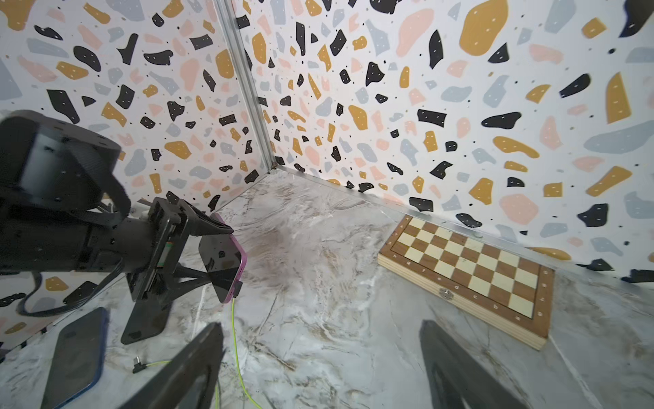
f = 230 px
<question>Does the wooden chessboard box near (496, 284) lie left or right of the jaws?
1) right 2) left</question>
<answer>1</answer>
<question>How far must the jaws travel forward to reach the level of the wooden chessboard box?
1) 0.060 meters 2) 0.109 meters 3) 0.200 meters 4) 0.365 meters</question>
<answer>3</answer>
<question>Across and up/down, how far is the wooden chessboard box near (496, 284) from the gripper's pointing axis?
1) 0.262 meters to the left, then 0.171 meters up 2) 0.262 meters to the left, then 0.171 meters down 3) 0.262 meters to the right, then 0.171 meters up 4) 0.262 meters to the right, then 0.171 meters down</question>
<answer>4</answer>
